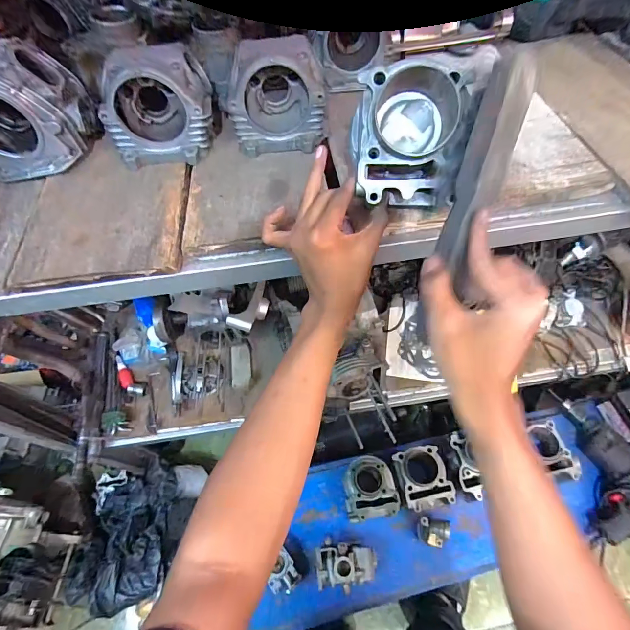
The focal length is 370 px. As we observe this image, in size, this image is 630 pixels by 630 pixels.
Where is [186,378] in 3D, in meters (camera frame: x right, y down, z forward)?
(-0.315, 0.156, 0.903)

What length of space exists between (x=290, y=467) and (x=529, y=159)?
1.457 feet

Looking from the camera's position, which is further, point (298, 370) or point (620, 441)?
point (620, 441)

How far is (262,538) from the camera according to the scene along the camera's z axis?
11.78 inches

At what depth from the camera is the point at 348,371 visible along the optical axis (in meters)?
0.716

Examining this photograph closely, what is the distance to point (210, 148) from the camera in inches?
19.12

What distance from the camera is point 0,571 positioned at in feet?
2.899

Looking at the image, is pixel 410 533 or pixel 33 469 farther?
pixel 33 469

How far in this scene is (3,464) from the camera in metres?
1.101

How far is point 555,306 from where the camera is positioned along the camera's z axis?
922 mm

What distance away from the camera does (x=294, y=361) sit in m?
0.351

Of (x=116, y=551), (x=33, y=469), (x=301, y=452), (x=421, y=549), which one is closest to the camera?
(x=301, y=452)

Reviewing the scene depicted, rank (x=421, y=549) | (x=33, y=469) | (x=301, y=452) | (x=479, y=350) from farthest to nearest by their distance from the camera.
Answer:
(x=33, y=469), (x=421, y=549), (x=301, y=452), (x=479, y=350)

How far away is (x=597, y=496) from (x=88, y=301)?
38.93 inches

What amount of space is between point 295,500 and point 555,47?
0.747 meters

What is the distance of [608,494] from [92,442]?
111.0 centimetres

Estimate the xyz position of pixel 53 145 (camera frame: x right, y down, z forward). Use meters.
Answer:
(-0.305, -0.199, 0.429)

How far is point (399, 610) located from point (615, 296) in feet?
3.478

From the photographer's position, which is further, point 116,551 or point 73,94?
point 116,551

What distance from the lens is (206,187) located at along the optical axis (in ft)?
1.451

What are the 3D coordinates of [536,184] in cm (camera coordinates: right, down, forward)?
(25.2, -14.9, 41.9)

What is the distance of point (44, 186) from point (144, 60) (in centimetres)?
18.9

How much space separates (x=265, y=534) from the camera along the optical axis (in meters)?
0.301
